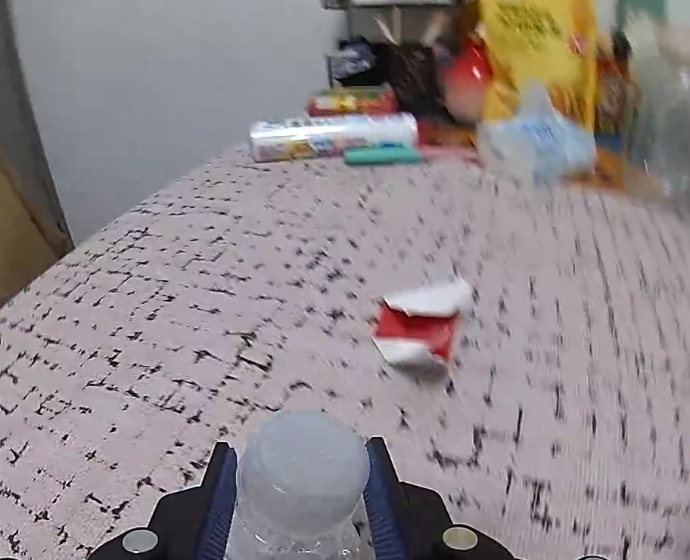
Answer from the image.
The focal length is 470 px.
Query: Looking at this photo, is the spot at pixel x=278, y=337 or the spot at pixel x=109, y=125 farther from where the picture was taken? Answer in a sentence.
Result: The spot at pixel x=109, y=125 sits farther back.
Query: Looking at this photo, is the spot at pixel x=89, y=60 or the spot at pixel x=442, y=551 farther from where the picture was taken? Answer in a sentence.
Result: The spot at pixel x=89, y=60 sits farther back.
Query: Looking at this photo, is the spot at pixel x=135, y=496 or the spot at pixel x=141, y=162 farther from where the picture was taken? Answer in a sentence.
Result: The spot at pixel x=141, y=162 sits farther back.
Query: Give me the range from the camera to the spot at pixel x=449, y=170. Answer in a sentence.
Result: That's 510 mm.
